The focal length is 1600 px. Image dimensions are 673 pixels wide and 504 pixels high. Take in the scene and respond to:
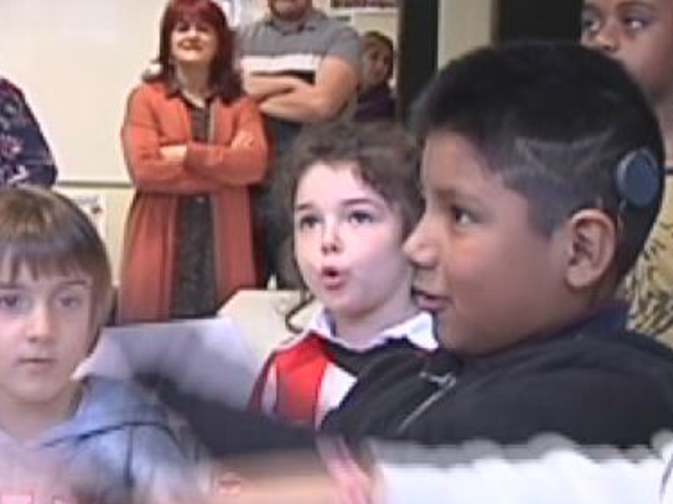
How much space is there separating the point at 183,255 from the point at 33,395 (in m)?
2.55

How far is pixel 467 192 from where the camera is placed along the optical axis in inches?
50.6

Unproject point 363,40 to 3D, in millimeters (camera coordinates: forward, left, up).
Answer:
(5592, -95, 742)

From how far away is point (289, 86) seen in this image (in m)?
4.82

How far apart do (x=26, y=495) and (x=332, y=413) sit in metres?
0.41

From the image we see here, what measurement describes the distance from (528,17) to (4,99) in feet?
5.99

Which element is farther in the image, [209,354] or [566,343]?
[566,343]

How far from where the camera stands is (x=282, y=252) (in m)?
3.61

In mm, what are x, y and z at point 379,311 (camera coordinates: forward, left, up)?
(1862, -51, -69)

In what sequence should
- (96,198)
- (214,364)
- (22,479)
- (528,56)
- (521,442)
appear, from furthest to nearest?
(96,198) → (22,479) → (528,56) → (521,442) → (214,364)

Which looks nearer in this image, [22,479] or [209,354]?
[209,354]

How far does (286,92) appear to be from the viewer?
15.6ft

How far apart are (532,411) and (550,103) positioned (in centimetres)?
29

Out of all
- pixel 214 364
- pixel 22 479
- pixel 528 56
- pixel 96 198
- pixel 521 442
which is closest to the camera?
pixel 214 364

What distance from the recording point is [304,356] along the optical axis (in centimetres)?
182

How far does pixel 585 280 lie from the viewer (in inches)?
50.0

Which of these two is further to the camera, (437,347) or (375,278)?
(375,278)

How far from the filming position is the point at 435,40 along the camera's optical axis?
4785mm

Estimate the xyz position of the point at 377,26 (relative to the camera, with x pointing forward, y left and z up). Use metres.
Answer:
(7.17, -0.19, 1.02)

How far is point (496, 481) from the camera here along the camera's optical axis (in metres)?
0.75

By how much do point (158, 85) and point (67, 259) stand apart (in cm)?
254

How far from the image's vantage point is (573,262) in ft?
4.15

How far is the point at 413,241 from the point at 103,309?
23.1 inches
